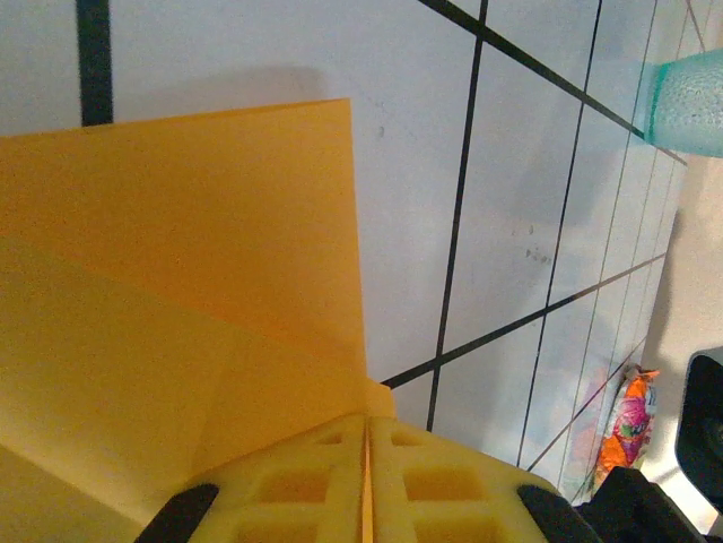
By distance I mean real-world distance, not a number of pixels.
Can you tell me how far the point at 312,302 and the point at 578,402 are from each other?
11.75 inches

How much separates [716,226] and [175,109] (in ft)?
2.157

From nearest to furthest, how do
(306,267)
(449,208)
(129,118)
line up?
(129,118) < (306,267) < (449,208)

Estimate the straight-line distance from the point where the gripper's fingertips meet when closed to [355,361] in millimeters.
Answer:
17

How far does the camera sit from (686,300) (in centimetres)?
56.2

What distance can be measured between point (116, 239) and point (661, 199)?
0.474 metres

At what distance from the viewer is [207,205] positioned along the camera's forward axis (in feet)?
0.236

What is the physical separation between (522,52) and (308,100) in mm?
97

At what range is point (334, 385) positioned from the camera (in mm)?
90

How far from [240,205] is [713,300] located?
0.656 m

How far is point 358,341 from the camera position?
10.5 cm

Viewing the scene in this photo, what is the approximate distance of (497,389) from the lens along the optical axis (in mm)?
193

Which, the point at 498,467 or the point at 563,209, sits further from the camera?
the point at 563,209

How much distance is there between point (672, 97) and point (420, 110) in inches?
10.24

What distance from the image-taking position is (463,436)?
0.576ft

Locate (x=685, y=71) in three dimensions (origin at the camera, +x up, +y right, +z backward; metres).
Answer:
(0.127, 0.205, -0.278)

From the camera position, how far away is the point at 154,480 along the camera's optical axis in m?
0.068

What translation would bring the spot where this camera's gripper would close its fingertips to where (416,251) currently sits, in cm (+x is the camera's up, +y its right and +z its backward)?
(4.0, 1.4, -3.0)

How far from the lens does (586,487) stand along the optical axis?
427 mm

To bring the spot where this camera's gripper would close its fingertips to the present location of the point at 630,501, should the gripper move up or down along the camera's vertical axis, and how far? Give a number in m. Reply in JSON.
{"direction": "down", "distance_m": 0.037}

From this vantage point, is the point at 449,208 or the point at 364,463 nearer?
the point at 364,463

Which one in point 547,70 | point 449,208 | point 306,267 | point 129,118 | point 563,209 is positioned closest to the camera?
point 129,118

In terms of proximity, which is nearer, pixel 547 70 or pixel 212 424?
pixel 212 424

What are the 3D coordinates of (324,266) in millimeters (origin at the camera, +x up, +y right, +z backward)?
(2, -7, -94)

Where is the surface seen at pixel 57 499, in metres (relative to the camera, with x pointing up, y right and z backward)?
(-0.031, -0.042, -0.061)

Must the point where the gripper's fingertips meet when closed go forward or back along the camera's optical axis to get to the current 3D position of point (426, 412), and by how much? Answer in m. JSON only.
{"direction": "forward", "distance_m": 0.055}

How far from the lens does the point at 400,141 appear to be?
0.358ft
